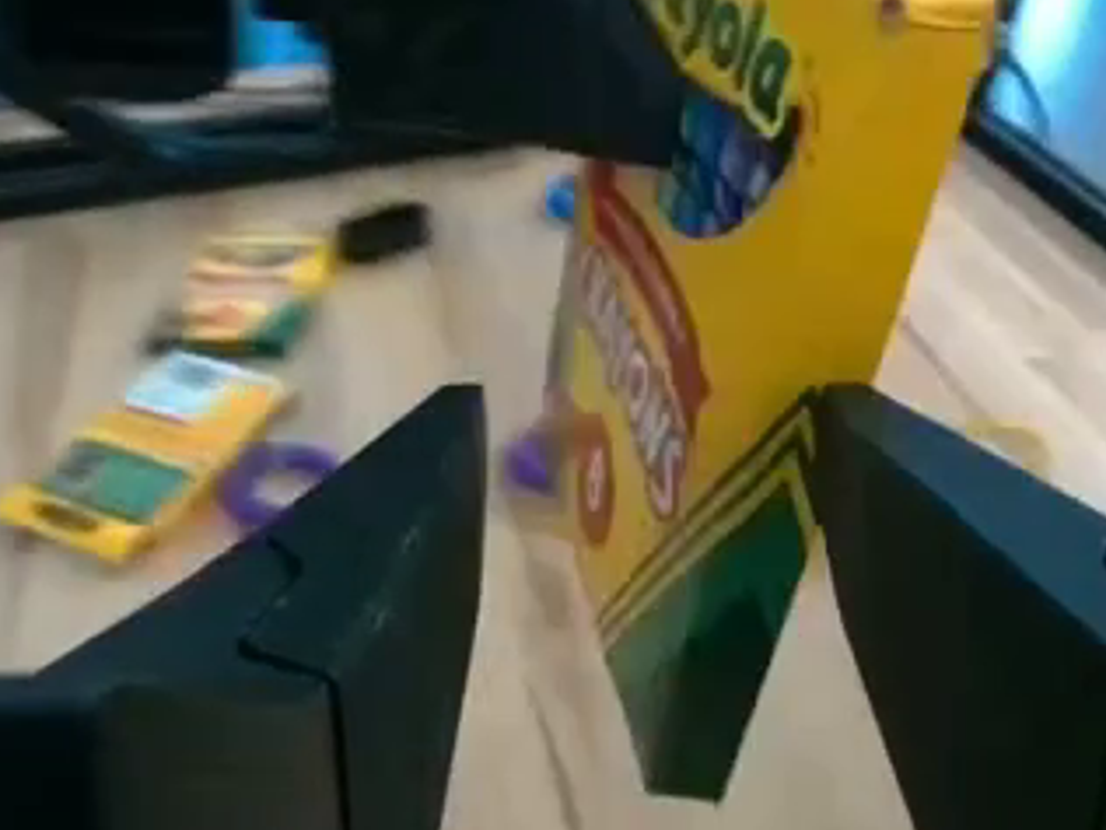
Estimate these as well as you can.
**Getting the yellow crayon box near (166, 439) to the yellow-and-green crayon box near (740, 253) means moving it which way on screen, right or left?
Options: right | left**
right

**Would getting the yellow-and-green crayon box near (740, 253) to the yellow crayon box near (166, 439) involve moving it closer to the camera or farther from the camera?
Options: farther | closer**
farther

**Is the yellow crayon box near (166, 439) down or up from the yellow-and-green crayon box near (740, 253), going by the image?
Options: down | up**
down

